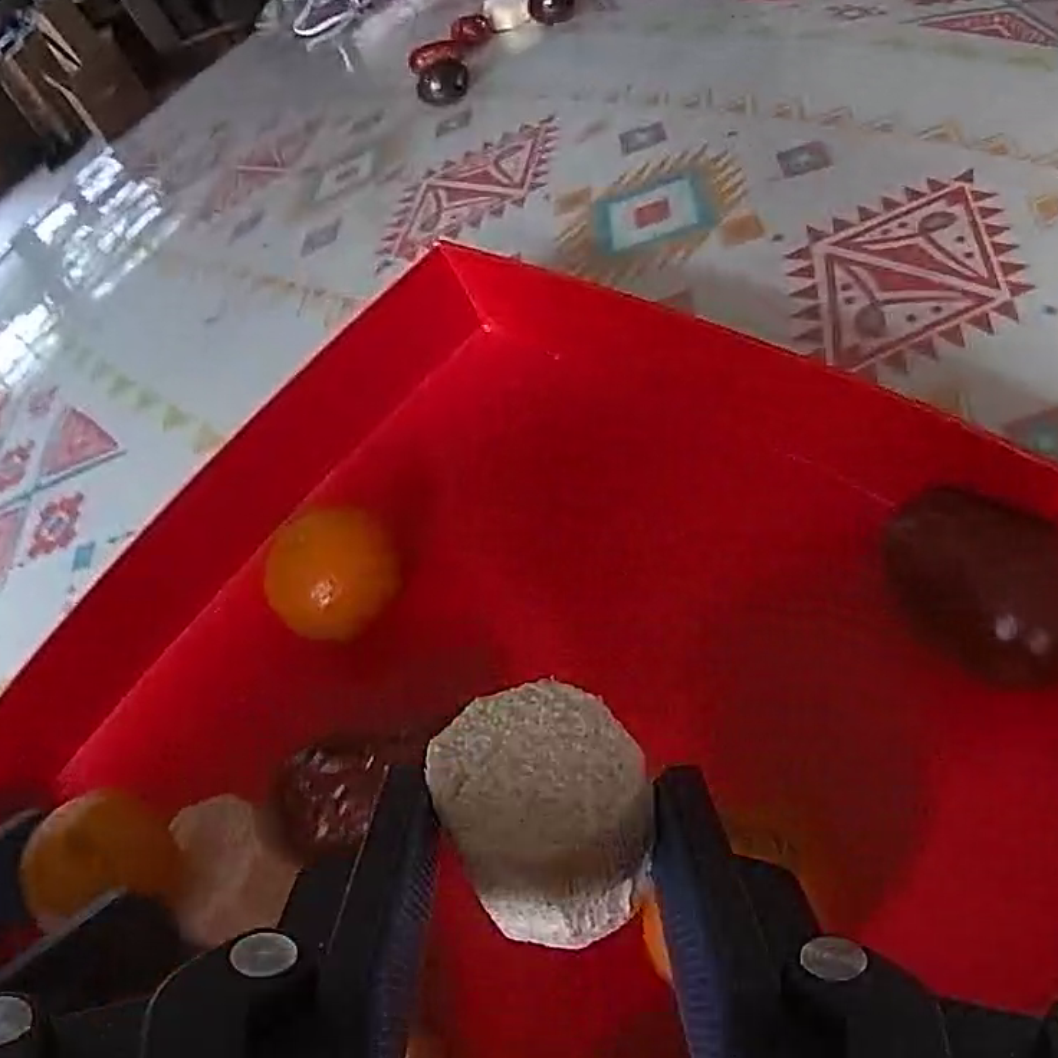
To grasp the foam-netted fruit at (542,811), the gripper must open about 2.6 cm.
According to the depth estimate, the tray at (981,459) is 14.7 cm from the camera.
